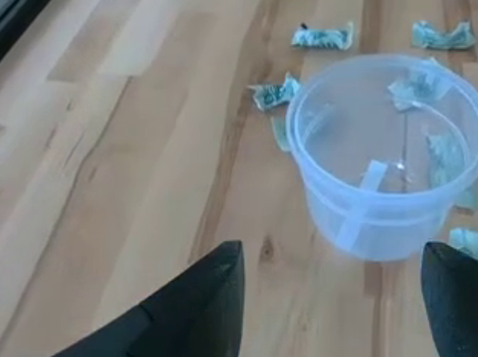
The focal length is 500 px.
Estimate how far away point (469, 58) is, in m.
0.411
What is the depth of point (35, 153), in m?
0.368
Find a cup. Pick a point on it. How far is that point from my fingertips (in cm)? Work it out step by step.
Where the fingertips would meet: at (335, 263), depth ≈ 11.0 cm
Cup: at (391, 159), depth ≈ 34.4 cm
Ahead = object depth - fingertip depth = 34.4 - 11.0 = 23.4 cm
Right of the fingertips ≈ 6.1 cm
Down from the fingertips ≈ -3.2 cm
Straight-line distance = √(ahead² + right² + down²) = √(23.4² + 6.1² + (-3.2)²) = 24.4 cm
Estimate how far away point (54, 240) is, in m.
0.320
